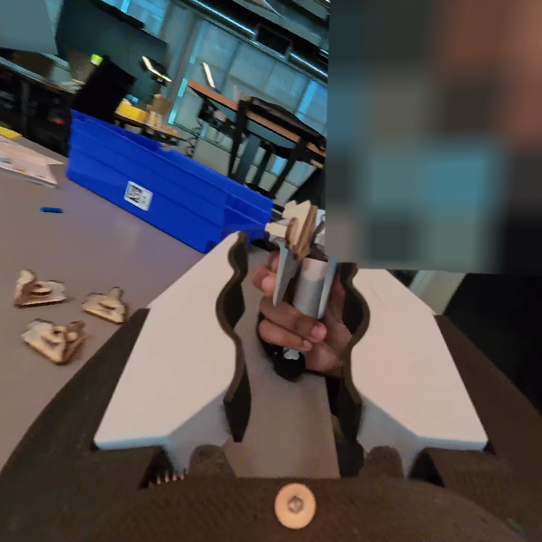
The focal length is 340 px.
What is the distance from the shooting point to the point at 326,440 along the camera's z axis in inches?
9.63

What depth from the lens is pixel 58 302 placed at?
267mm

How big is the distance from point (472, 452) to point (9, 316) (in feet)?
0.878

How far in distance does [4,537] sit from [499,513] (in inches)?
2.92

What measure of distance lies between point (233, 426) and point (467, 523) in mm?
46

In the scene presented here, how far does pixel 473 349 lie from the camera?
0.255ft

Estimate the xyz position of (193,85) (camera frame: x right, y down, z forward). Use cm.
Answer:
(-35.4, -87.8, 166.7)

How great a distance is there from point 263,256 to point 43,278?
1.375ft

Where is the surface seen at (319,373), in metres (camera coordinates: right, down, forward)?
(0.050, 0.102, 0.331)

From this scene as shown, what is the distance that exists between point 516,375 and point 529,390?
0.044 feet

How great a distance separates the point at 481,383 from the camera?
0.069 metres

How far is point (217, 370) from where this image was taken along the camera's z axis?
0.077 metres

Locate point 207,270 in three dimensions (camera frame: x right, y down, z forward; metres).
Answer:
(-0.020, 0.000, 0.113)

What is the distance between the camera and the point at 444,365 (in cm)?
7.4

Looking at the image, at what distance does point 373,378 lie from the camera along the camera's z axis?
2.86 inches

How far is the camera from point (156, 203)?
0.530 meters

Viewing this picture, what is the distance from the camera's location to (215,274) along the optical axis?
0.110 meters
